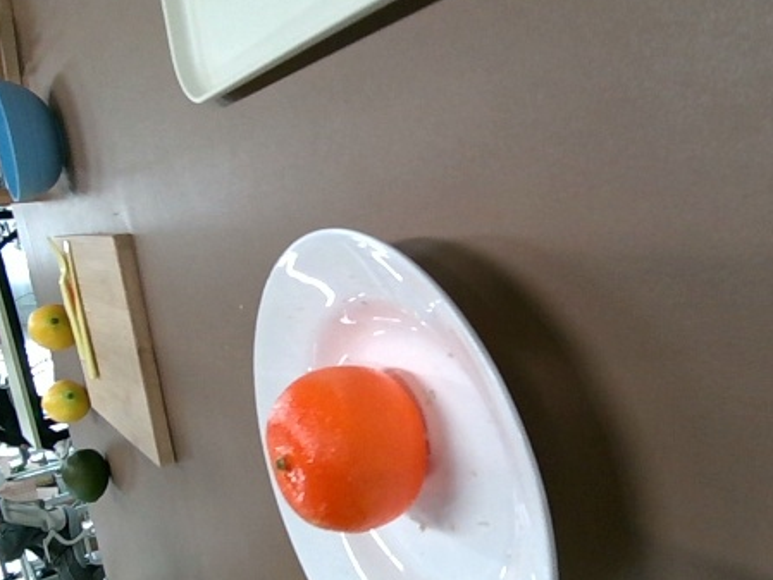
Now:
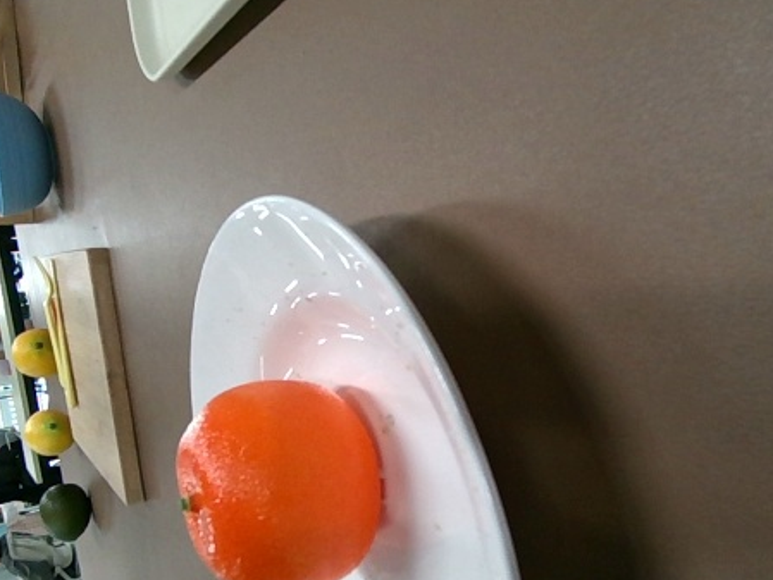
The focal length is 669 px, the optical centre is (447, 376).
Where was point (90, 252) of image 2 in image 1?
[115, 238]
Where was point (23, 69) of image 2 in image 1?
[22, 53]
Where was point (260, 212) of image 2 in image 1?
[324, 240]
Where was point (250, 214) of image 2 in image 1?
[314, 240]
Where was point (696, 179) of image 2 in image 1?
[655, 240]
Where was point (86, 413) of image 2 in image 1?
[110, 384]
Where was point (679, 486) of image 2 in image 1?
[646, 440]
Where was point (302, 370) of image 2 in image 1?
[354, 356]
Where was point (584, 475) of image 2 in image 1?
[581, 434]
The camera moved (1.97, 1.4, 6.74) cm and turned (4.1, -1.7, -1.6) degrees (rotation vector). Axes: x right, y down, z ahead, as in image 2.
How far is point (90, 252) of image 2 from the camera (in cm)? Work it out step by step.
In image 1: (115, 238)
Lens distortion: small
With the camera's turn undone = (115, 238) rotated by (-4.1, 1.7, 1.6) degrees = (147, 280)
Disparity in x = 147 − 90 = 57 px
Pixels from centre = 147 − 447 = -300 px
Depth = (focal length × move right − pixels from centre × move ahead) ÷ disparity = (669 × 1.97 − (-300) × 6.74) ÷ 57 = (1317.93 − (-2022)) ÷ 57 = 3339.93 ÷ 57 = 58.6 cm
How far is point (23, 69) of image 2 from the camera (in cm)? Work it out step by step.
In image 1: (22, 53)
Lens distortion: small
With the camera's turn undone = (22, 53) rotated by (-4.1, 1.7, 1.6) degrees = (70, 104)
Disparity in x = 70 − 23 = 47 px
Pixels from centre = 70 − 447 = -377 px
Depth = (focal length × move right − pixels from centre × move ahead) ÷ disparity = (669 × 1.97 − (-377) × 6.74) ÷ 47 = (1317.93 − (-2540.98)) ÷ 47 = 3858.91 ÷ 47 = 82.1 cm
